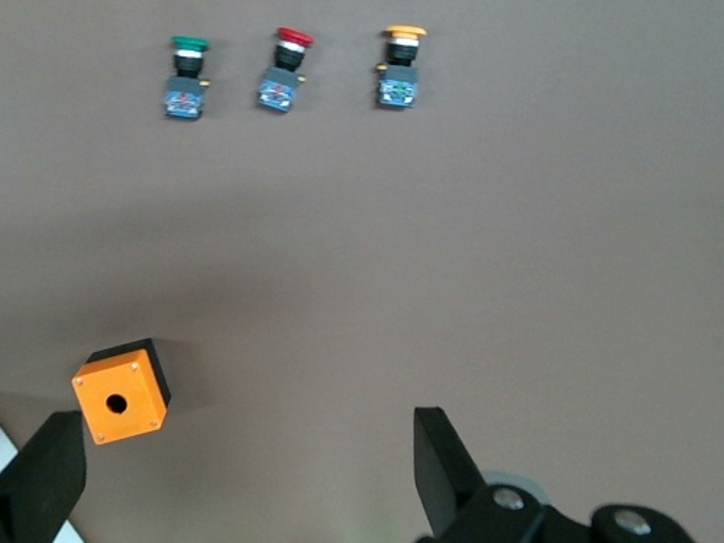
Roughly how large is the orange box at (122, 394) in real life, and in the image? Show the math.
Physical size ~ 9.6 cm
Edge pixels: (109, 349), (135, 435)
Size in the image = sqrt((135 - 109)**2 + (435 - 349)**2) = 90 px
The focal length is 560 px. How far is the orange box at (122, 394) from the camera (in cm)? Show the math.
Depth = focal length * physical size / size in the image = 560 * 9.6 / 90 = 59.7 cm
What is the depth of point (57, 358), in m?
0.63
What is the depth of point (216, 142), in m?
0.59
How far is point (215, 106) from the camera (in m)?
0.58
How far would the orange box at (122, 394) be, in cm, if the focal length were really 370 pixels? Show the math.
Depth = focal length * physical size / size in the image = 370 * 9.6 / 90 = 39.5 cm
